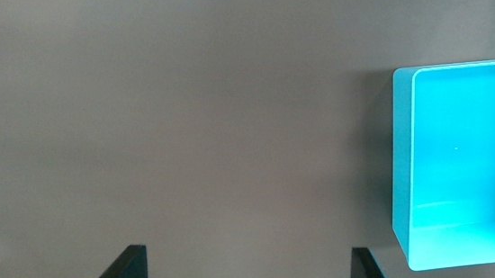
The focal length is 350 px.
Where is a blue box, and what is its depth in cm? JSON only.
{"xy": [478, 124], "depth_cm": 59.3}
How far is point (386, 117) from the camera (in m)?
0.589
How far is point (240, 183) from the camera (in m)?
0.610
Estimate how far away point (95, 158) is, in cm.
59.2
